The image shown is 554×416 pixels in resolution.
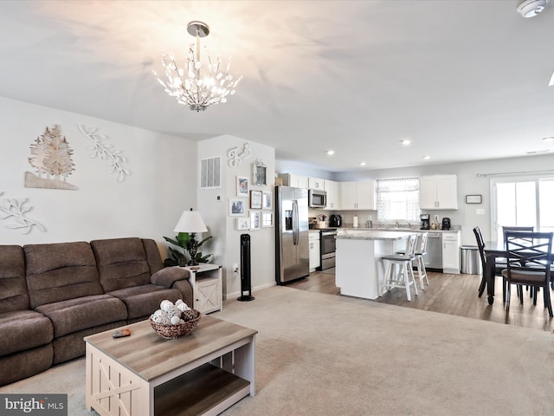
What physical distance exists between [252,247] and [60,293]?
2683 millimetres

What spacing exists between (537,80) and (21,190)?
5261 mm

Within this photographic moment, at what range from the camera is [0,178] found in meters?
3.10

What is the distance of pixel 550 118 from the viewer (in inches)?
150

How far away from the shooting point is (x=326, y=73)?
8.58 feet

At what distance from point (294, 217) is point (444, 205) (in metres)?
3.78

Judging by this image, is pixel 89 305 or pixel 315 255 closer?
pixel 89 305

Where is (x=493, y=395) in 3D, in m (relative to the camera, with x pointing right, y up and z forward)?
(1.55, -1.34, 2.14)

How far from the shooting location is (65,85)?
9.35 feet

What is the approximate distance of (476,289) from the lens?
16.9 ft

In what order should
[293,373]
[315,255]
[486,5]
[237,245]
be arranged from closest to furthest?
1. [486,5]
2. [293,373]
3. [237,245]
4. [315,255]

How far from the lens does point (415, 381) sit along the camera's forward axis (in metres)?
2.33

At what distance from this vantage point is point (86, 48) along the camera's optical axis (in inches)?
86.5

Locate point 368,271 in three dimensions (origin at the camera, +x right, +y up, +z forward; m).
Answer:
(1.41, -0.98, 4.62)

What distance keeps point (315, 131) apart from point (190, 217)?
2.17 m

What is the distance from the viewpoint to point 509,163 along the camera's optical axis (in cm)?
649

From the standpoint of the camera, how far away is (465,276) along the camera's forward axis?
247 inches

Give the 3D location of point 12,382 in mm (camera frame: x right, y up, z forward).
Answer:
(-2057, -1357, 2334)

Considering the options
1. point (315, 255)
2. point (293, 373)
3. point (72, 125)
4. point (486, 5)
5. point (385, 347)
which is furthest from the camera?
point (315, 255)

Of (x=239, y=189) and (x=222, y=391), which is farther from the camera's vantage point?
(x=239, y=189)

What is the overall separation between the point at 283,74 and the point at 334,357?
8.43ft

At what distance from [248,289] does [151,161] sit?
7.89ft

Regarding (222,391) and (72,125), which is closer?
(222,391)
